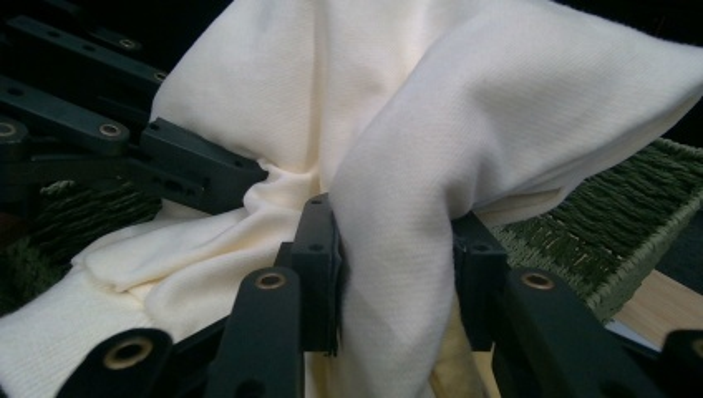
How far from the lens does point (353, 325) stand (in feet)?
0.259

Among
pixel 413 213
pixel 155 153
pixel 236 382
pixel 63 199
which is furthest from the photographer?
pixel 63 199

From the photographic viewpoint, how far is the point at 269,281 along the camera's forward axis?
0.069 metres

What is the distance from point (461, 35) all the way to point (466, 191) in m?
0.037

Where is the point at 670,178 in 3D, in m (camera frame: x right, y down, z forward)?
(0.222, -0.014, 0.249)

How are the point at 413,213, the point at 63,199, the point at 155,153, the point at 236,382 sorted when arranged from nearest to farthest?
the point at 236,382 < the point at 413,213 < the point at 155,153 < the point at 63,199

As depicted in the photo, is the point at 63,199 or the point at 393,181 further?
the point at 63,199

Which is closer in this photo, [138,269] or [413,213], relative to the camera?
[413,213]

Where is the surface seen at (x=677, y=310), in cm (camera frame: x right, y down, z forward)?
(26.7, 9.2, 29.4)

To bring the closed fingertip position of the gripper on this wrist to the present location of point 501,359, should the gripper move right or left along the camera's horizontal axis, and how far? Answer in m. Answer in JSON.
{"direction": "right", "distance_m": 0.020}

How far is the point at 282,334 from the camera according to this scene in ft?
0.180

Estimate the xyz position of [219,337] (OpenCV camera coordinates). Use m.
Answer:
(-0.023, 0.025, 0.064)

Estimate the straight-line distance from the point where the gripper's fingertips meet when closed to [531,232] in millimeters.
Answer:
277

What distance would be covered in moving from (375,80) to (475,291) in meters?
0.059

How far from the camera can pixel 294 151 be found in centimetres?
10.5

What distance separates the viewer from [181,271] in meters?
0.102

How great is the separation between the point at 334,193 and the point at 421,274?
0.031 metres

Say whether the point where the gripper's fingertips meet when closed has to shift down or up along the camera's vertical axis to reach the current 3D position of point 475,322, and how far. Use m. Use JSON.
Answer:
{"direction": "down", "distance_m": 0.020}

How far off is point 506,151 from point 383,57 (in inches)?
1.62

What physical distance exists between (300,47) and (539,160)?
2.82 inches

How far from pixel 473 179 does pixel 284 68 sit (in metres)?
0.062

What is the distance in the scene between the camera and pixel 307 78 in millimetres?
106

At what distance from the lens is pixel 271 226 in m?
0.100

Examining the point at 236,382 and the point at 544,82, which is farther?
the point at 544,82

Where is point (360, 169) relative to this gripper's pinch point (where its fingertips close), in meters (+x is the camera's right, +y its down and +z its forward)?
(-0.007, -0.013, -0.027)

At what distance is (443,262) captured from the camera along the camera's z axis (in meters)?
0.076

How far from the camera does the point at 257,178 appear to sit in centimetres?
10.6
